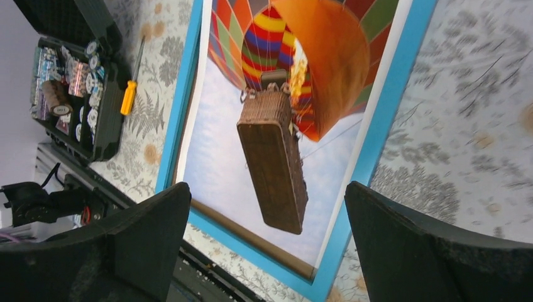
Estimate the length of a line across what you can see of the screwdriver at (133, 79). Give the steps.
Real span ~ 14.9 cm
Opposite edges: (124, 114), (144, 42)
Apparent span = sqrt((144 - 124)**2 + (114 - 42)**2) = 75 px
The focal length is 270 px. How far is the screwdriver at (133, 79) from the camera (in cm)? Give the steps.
Distance from the camera = focal length * real span / apparent span = 270 * 14.9 / 75 = 53.6 cm
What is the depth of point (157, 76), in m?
0.517
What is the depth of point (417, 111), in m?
0.294
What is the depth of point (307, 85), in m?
0.353
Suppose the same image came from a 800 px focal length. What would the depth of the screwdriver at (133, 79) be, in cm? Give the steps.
Distance from the camera = focal length * real span / apparent span = 800 * 14.9 / 75 = 158.9 cm
